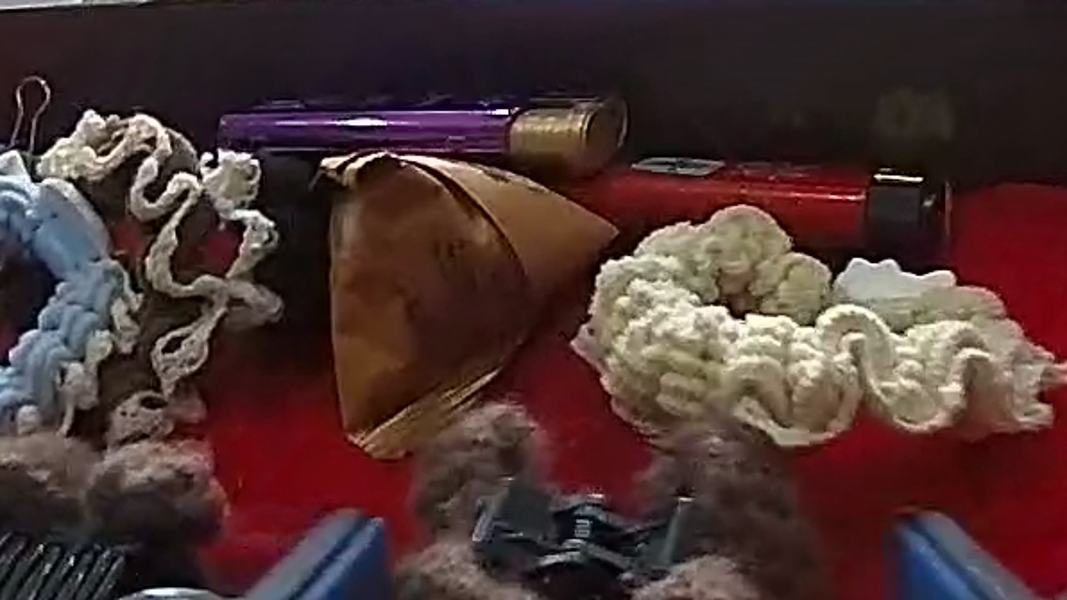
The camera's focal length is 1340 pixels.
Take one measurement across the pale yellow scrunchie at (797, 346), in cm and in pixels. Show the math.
Real size ≈ 7.1 cm
Edges: (587, 310), (1059, 358)
Size in the image = √((1059 − 587)² + (358 − 310)²) = 474 px
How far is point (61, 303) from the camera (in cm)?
21.8
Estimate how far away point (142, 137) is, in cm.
22.2
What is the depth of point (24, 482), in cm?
17.7
